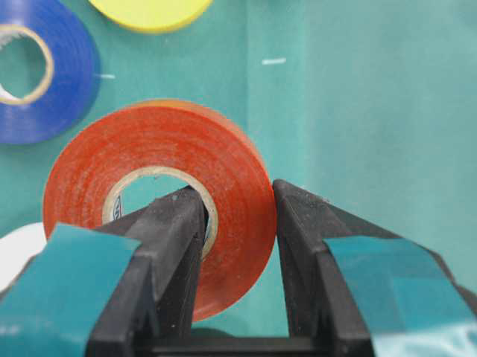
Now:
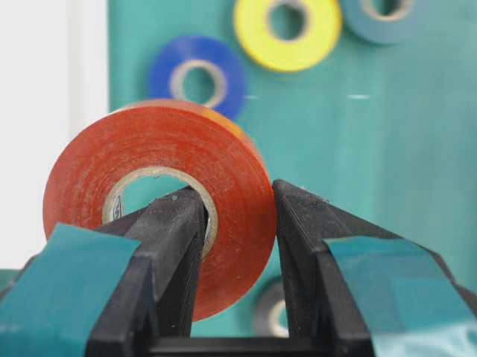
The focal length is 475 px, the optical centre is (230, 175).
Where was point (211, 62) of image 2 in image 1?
[31, 29]
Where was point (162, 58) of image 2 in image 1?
out of view
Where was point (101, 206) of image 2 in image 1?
moved
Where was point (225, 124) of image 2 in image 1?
moved
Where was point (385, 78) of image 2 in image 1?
[310, 32]
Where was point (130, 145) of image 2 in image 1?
moved
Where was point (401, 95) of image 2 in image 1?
[336, 56]
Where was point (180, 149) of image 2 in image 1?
moved
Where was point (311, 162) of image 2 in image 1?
hidden
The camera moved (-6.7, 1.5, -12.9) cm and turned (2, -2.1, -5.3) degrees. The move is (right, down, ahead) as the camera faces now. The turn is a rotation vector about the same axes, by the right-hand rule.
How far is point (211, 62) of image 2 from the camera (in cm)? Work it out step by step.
Same point in image 1: (31, 29)
Lens distortion: small
Without the rotation = (31, 29) rotated by (-2, 2.1, 5.3) degrees = (66, 32)
Disparity in x = 66 − 211 = -145 px
Pixels from centre = 66 − 230 = -164 px
Depth = (focal length × move right − pixels from centre × move ahead) ÷ disparity = (475 × (-6.7) − (-164) × (-12.9)) ÷ (-145) = (-3182.5 − 2115.6) ÷ (-145) = -5298.1 ÷ (-145) = 36.5 cm
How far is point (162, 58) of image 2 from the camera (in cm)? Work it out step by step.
Same point in image 1: out of view, so can't triangulate
Estimated depth ≈ 36.0 cm
